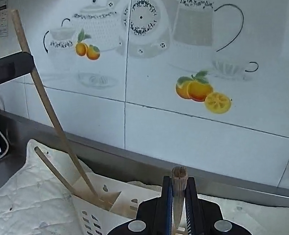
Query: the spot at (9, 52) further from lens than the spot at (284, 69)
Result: yes
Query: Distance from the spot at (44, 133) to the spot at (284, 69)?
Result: About 56.7 cm.
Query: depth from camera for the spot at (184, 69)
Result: 36.7 cm or so.
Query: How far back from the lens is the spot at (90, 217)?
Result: Estimated at 30.7 cm.
